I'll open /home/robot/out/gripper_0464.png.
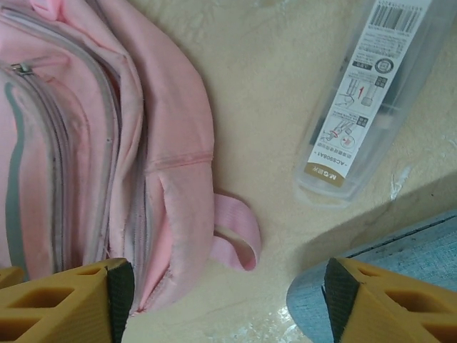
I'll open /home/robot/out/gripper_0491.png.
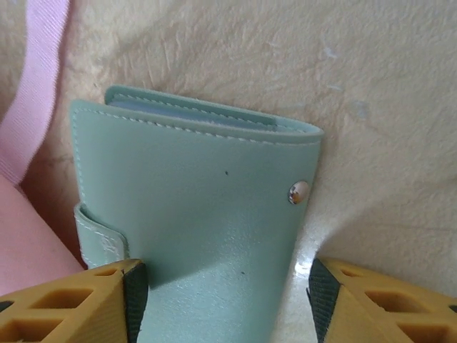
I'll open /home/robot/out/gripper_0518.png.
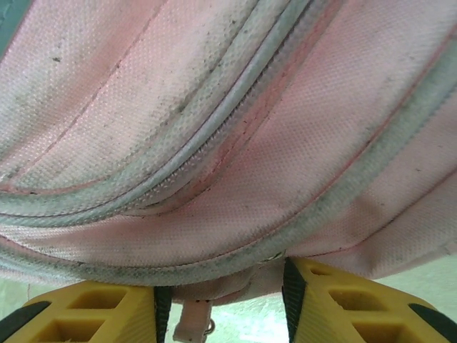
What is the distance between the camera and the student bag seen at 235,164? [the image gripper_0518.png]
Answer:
Roughly 2.7 inches.
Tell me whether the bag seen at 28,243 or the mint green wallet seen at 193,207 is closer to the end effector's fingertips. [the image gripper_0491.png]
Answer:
The mint green wallet.
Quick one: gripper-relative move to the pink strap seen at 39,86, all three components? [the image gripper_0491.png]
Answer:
Left by 3.5 inches, up by 1.9 inches, forward by 2.6 inches.
